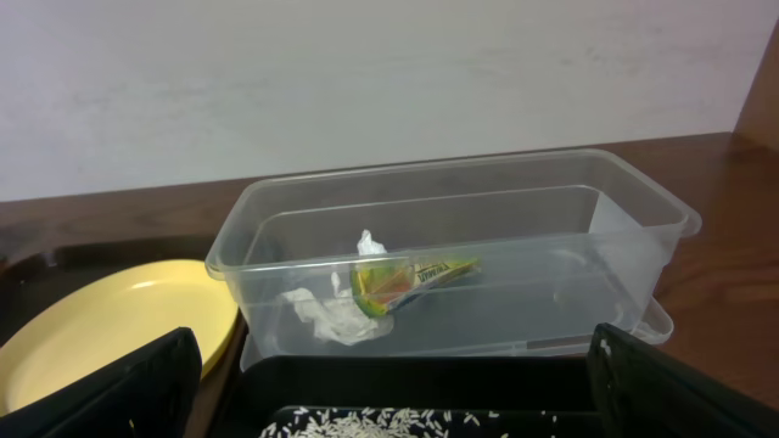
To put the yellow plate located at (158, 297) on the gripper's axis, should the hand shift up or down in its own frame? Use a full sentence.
In the tool frame, pointing straight at the yellow plate located at (158, 297) requires the gripper to move down.
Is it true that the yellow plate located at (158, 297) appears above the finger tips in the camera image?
Yes.
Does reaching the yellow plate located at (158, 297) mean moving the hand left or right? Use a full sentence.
To center on the yellow plate, the arm must translate left.
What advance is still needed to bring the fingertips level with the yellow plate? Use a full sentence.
The axial distance from the jaws to the yellow plate is 24.1 centimetres.
